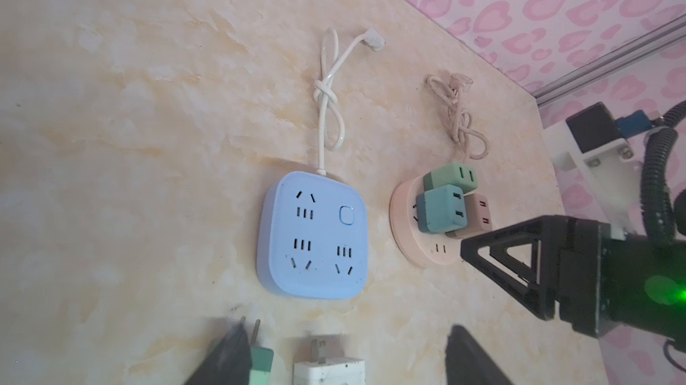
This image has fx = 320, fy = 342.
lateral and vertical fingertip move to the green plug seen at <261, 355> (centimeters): left: 5.6; down: 12.2
